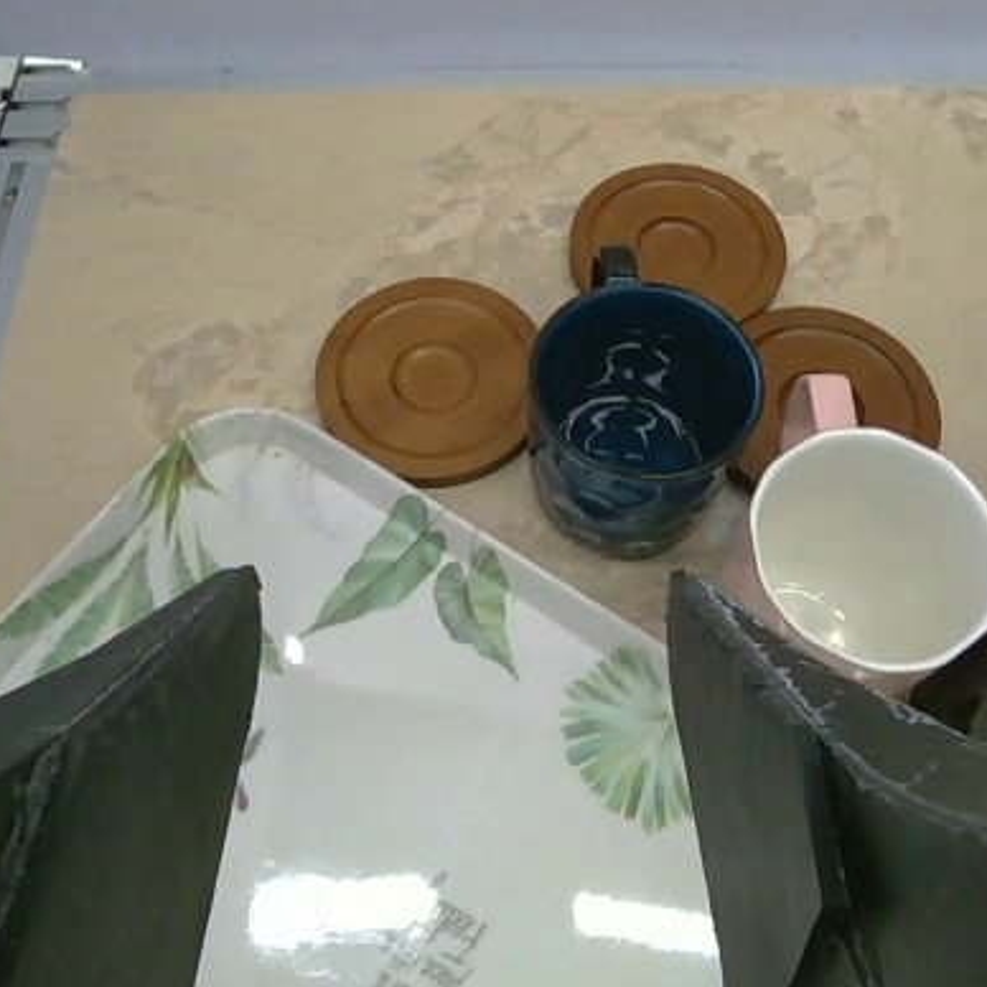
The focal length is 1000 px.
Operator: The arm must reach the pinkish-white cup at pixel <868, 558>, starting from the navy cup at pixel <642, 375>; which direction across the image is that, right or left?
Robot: right
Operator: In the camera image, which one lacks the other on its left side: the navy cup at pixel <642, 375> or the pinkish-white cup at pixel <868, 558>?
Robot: the navy cup
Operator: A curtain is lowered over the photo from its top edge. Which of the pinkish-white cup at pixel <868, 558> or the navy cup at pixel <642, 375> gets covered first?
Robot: the navy cup
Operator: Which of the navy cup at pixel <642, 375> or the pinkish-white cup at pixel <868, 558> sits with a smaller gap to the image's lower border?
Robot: the pinkish-white cup
